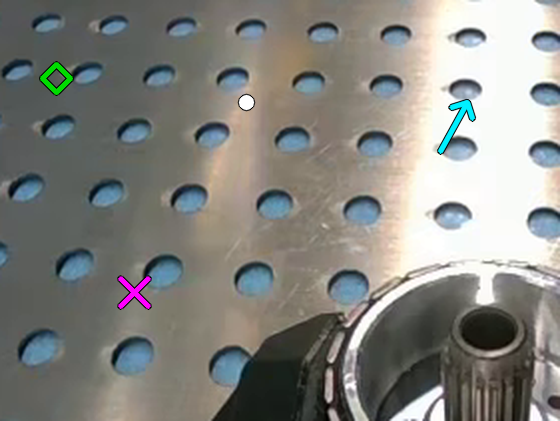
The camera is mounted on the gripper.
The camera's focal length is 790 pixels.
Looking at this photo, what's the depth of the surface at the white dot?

The depth is 16.4 cm.

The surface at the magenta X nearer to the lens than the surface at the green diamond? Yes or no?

Yes.

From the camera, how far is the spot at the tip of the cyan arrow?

15.6 cm, roughly.

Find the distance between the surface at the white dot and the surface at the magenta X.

Somewhere around 4.7 cm.

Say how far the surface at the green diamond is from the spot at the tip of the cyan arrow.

Close to 8.8 cm.

